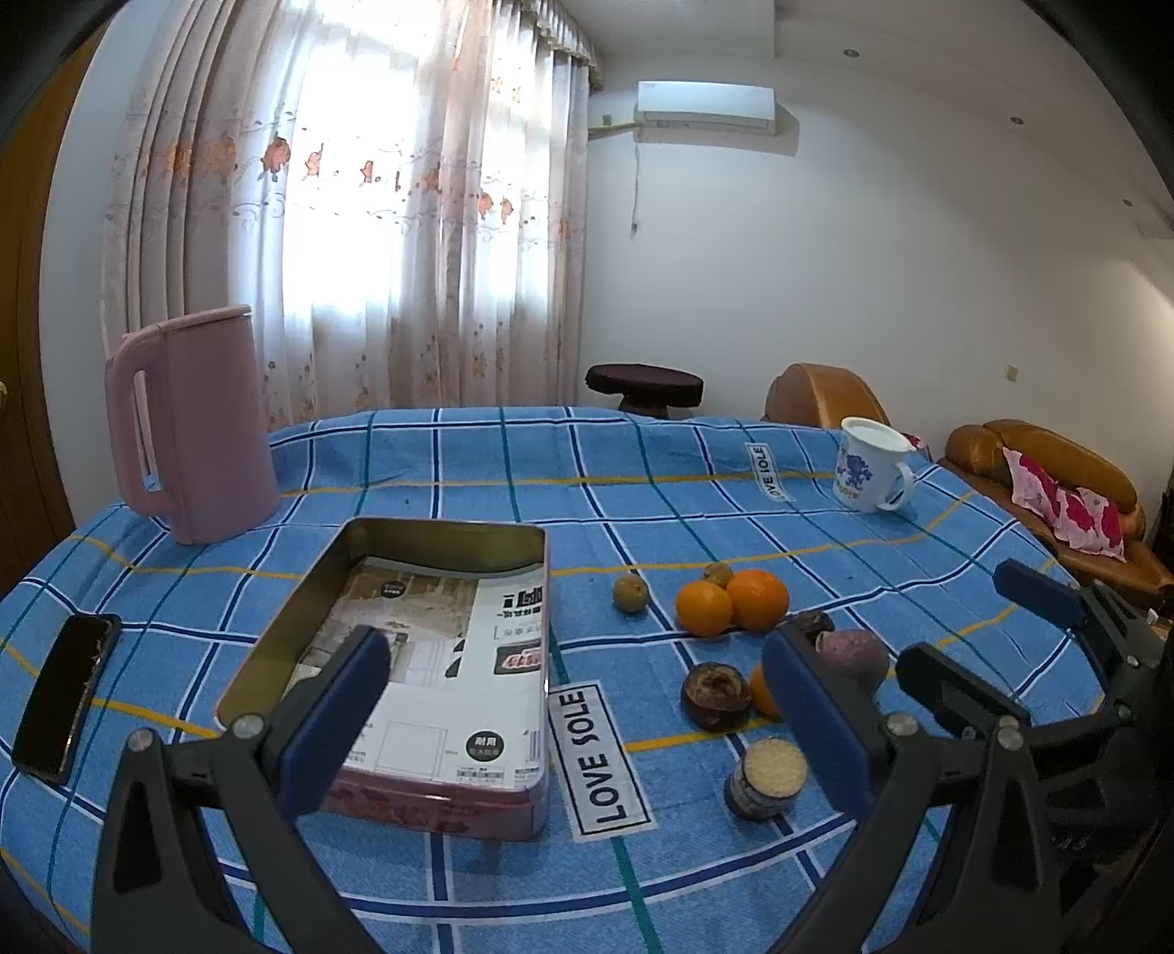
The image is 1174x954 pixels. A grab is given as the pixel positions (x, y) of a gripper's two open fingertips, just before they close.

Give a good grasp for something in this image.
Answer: [[609, 586], [651, 615]]

